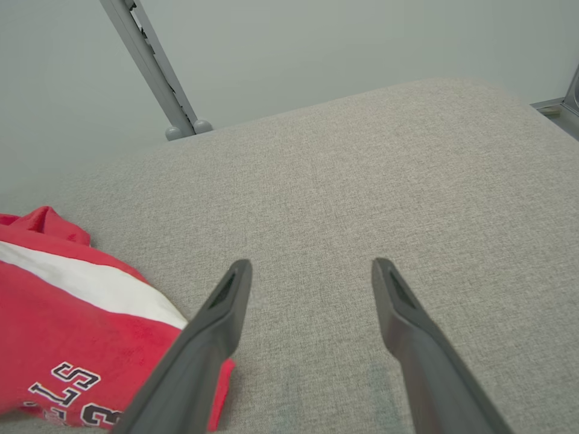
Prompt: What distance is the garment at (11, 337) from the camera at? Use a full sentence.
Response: In this image, the depth of the garment at (11, 337) is roughly 16.3 cm.

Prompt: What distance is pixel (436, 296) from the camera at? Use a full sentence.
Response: In this image, the depth of pixel (436, 296) is roughly 17.3 cm.

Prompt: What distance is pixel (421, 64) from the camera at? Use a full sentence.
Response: In this image, the depth of pixel (421, 64) is roughly 66.4 cm.

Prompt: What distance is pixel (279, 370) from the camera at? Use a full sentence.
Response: In this image, the depth of pixel (279, 370) is roughly 16.4 cm.

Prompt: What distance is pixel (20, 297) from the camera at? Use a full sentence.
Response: In this image, the depth of pixel (20, 297) is roughly 17.7 cm.

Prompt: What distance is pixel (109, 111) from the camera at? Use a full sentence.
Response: In this image, the depth of pixel (109, 111) is roughly 68.8 cm.

